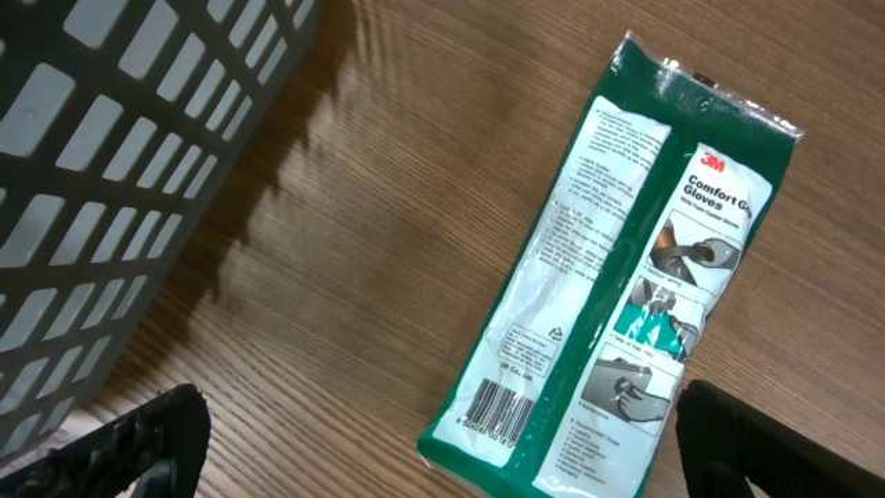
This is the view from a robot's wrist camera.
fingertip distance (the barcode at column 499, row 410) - 7 inches.
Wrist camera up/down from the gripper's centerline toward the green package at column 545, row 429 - Down.
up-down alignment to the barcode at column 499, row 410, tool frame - Down: 5 inches.
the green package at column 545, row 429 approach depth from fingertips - 5 inches.
